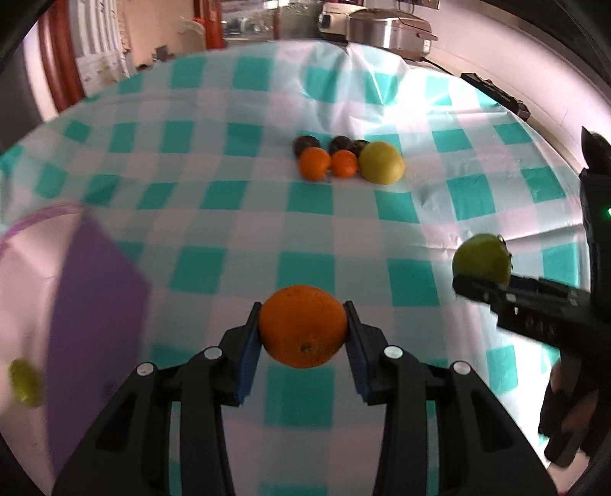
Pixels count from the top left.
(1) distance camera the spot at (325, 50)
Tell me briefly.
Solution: I'd say 0.257 m.
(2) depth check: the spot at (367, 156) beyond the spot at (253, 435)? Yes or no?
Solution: Yes
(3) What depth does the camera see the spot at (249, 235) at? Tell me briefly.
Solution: Roughly 0.252 m.
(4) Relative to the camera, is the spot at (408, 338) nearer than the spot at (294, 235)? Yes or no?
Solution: Yes
